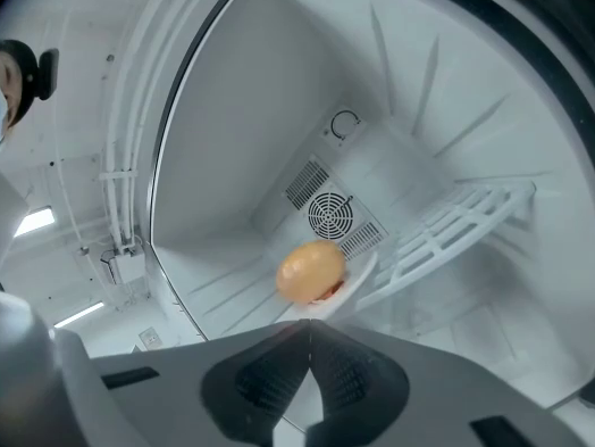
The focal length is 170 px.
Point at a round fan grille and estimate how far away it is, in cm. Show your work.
Pixel: (330, 212)
Endpoints: (308, 216), (352, 216)
Size in pixels = 352 - 308 = 44 px
Real size ≈ 8.0 cm
Distance from the camera = focal length × real size / size in pixels = 170 × 8.0 / 44 = 30.9 cm
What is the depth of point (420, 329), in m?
0.242
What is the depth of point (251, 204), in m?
0.345
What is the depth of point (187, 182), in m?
0.191
